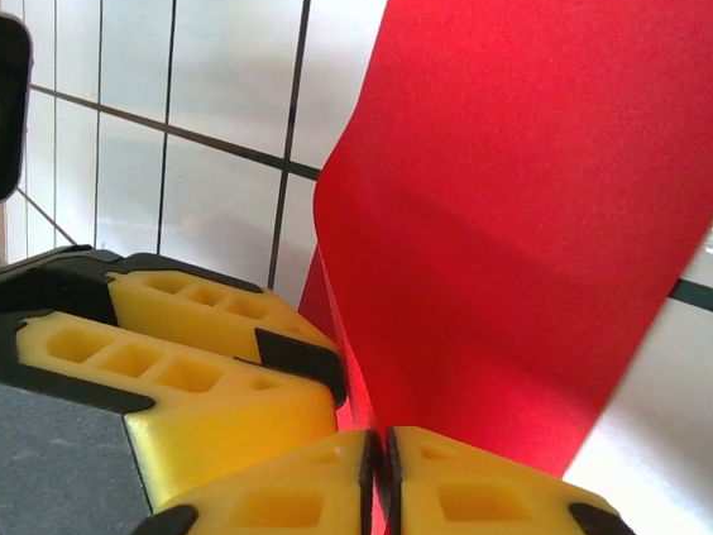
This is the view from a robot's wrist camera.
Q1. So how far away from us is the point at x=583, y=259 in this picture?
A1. 100 millimetres

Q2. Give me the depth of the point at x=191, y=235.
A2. 228 millimetres

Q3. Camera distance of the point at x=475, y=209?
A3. 117 millimetres

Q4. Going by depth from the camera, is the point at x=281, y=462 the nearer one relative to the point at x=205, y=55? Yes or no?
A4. yes

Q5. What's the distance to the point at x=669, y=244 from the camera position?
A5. 88 millimetres

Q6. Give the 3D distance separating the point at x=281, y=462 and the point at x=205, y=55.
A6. 183 millimetres

